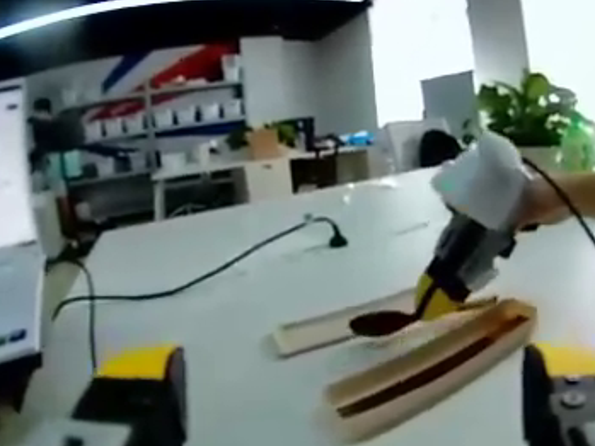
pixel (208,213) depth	1107 mm.
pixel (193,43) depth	4590 mm.
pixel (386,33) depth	3687 mm.
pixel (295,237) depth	766 mm.
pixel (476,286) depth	313 mm.
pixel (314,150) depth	3100 mm.
